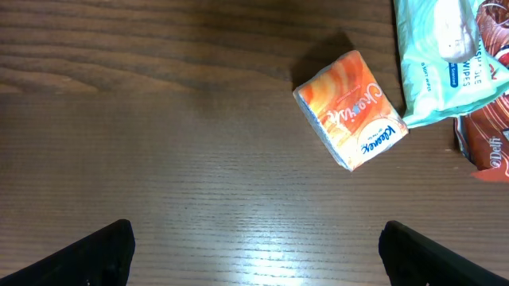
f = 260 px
The distance from the gripper fingertips to the orange Kleenex pack @ 358,124 is what, in inches? Number only.
Answer: 4.8
Looking at the wrist camera feed, what's the up/down separation between the teal wipes pack @ 449,88 and the gripper's pointing line, in inches?
Answer: up: 1.1
i need the depth for the teal wipes pack @ 449,88
Use inches. Number only.
Answer: 7.1
How far apart sideways are the gripper tips and the teal wipes pack @ 449,88, and in what direction, in inches?
Answer: right: 5.4
